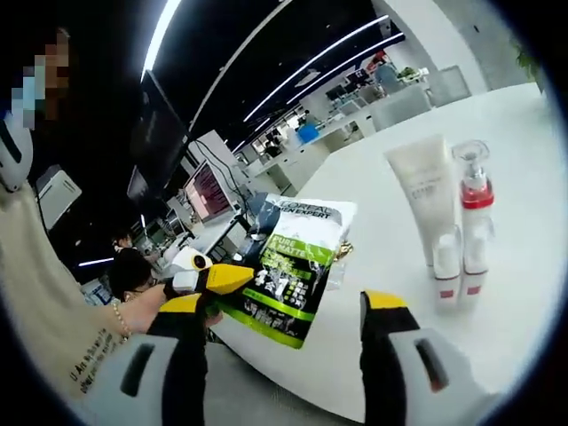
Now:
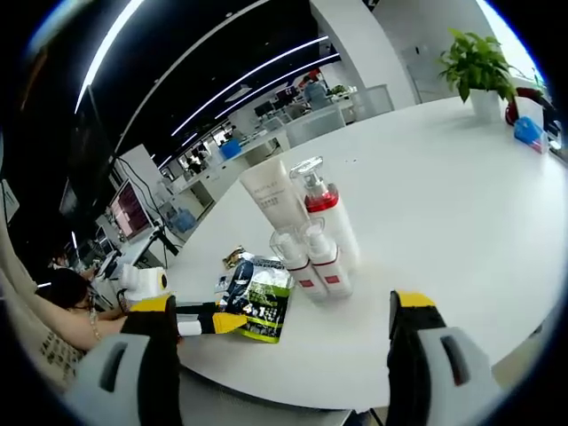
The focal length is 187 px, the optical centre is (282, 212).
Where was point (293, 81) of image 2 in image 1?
[360, 64]
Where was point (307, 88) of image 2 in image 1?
[378, 70]
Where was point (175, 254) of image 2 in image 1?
hidden
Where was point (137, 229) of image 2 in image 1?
[215, 212]
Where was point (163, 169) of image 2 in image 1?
[237, 153]
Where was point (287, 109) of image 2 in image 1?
[361, 92]
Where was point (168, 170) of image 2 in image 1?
[241, 155]
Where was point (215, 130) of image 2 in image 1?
[287, 115]
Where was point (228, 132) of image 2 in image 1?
[301, 117]
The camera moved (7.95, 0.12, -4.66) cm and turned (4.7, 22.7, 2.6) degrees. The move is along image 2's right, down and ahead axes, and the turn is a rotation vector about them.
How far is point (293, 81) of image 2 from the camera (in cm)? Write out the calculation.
Match in image 1: (360, 64)
Lens distortion: too large to triangulate
Estimated depth ≈ 442.1 cm
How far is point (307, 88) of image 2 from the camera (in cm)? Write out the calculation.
Match in image 1: (378, 70)
Lens distortion: too large to triangulate
Estimated depth ≈ 329.1 cm
